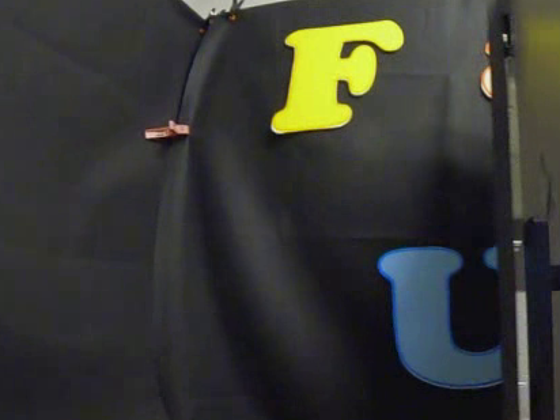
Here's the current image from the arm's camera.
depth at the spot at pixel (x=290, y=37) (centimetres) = 100.0
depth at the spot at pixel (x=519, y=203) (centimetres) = 31.5
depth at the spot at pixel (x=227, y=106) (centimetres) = 98.1
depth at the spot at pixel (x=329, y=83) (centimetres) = 93.1
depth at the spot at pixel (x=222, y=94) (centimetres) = 99.3
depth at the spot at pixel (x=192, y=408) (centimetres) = 82.9
